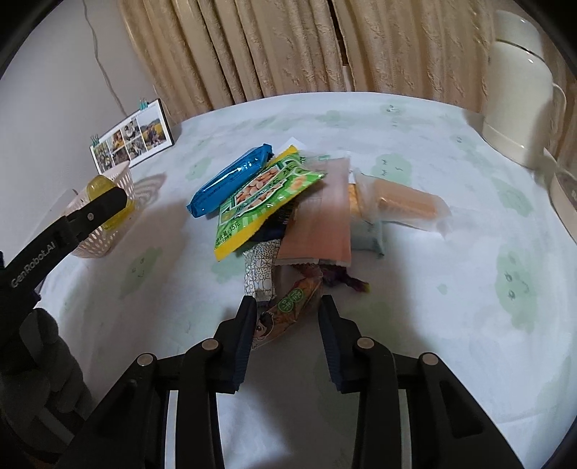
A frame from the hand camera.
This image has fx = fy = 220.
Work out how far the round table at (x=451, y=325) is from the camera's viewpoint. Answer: It's roughly 9.7 cm from the lens.
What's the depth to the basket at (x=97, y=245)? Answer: Close to 20.9 cm.
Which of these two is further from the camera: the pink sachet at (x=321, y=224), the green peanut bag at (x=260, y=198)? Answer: It's the green peanut bag.
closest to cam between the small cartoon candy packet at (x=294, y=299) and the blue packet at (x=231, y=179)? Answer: The small cartoon candy packet sits closer.
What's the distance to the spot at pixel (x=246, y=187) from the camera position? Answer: Maybe 17.6 cm.
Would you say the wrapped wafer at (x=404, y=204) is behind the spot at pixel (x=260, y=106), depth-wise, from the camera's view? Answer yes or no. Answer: no
